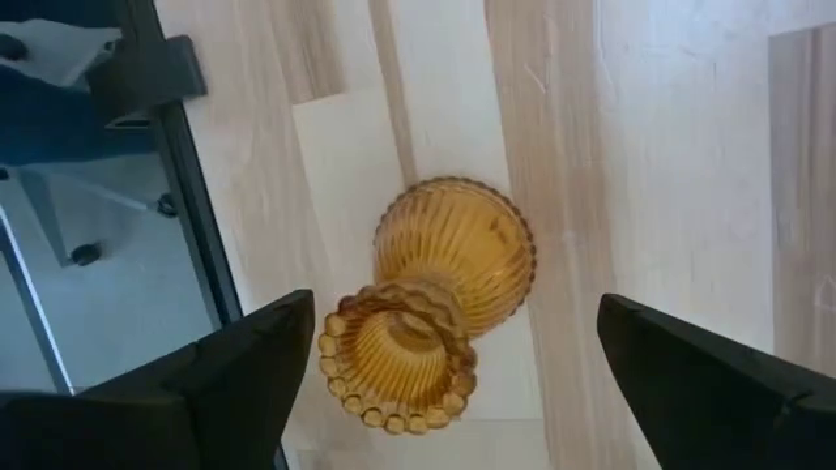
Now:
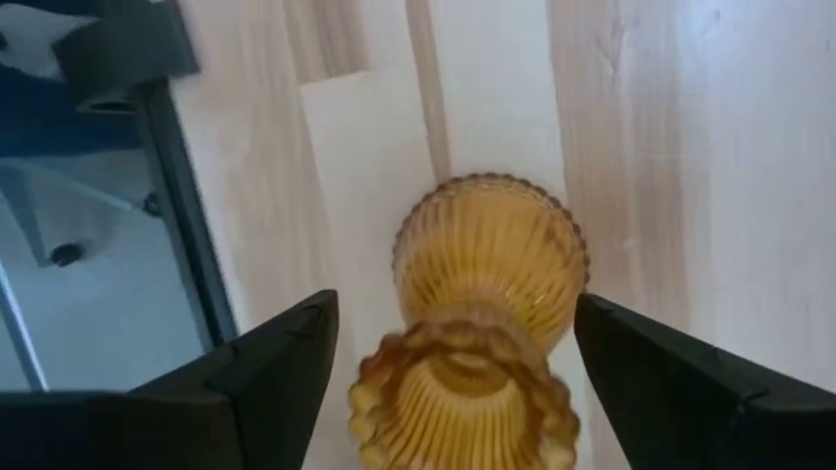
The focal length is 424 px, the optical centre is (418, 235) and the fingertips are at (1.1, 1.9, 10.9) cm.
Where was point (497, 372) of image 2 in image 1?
[436, 331]
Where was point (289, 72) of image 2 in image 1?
[282, 95]
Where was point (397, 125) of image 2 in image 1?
[371, 139]
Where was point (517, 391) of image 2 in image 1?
[444, 351]
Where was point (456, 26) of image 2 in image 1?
[417, 56]
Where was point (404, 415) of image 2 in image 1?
[361, 358]
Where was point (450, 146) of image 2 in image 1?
[415, 155]
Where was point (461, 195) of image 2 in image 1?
[424, 195]
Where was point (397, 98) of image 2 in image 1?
[371, 115]
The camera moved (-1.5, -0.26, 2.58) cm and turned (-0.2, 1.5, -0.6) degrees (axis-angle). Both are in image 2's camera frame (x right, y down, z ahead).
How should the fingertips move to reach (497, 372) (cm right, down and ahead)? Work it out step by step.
Same point in image 1: (436, 331)
Lens distortion: small
Corrected for the turn = (436, 331) rotated by (0.2, -1.5, 0.6) degrees = (424, 329)
Parallax in x = 424 - 497 = -73 px
Pixels from centre = 424 - 418 = 6 px
Depth = (focal length × move right - pixels from centre × move ahead) / parallax = (424 × (-1.5) - 6 × 2.58) / (-73) = (-636 - 15.48) / (-73) = -651.48 / (-73) = 8.9 cm
Right of the camera = (x - centre x) × depth / focal length = (497 - 418) × 8.9 / 424 = 1.7 cm
Down from the camera = (y - centre y) × depth / focal length = (372 - 235) × 8.9 / 424 = 2.9 cm
From the fingertips = (right, down, depth) - fingertips = (1.7, 2.9, 8.9) - (1.1, 1.9, 10.9) = (0.6, 1.0, -2.0) cm
Would closing now pinch that exact spot? yes
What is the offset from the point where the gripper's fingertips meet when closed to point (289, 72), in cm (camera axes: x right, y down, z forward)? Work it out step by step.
Same point in image 1: (282, 95)
Lens distortion: small
Corrected for the turn = (282, 95) rotated by (0.2, -1.5, 0.6) degrees = (271, 91)
Parallax in y = 91 - 72 = 19 px
Pixels from centre = 91 - 235 = -144 px
Depth = (focal length × move down - pixels from centre × move ahead) / parallax = (424 × (-0.26) - (-144) × 2.58) / 19 = (-110.24 - (-371.52)) / 19 = 261.28 / 19 = 13.8 cm
Right of the camera = (x - centre x) × depth / focal length = (289 - 418) × 13.8 / 424 = -4.2 cm
Down from the camera = (y - centre y) × depth / focal length = (72 - 235) × 13.8 / 424 = -5.3 cm
From the fingertips = (right, down, depth) - fingertips = (-4.2, -5.3, 13.8) - (1.1, 1.9, 10.9) = (-5.3, -7.2, 2.9) cm
Would closing now pinch that exact spot? no
